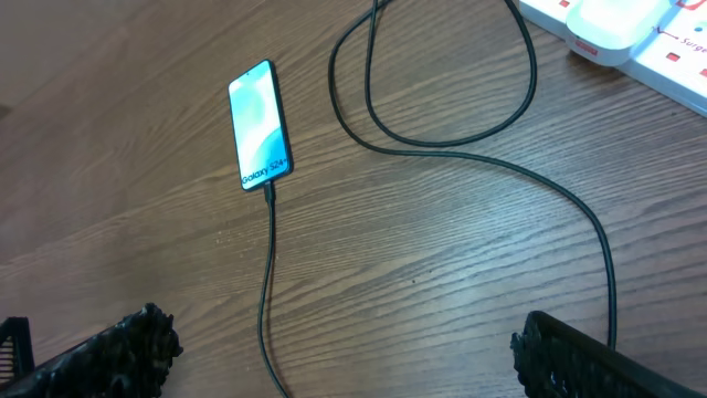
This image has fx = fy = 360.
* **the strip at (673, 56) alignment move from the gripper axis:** 218 mm right, 58 mm up
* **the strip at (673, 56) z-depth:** 242 mm
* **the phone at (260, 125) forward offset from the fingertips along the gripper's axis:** 363 mm
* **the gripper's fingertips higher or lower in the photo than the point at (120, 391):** higher
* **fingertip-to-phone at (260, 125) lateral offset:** 113 mm left
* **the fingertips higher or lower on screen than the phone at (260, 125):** lower
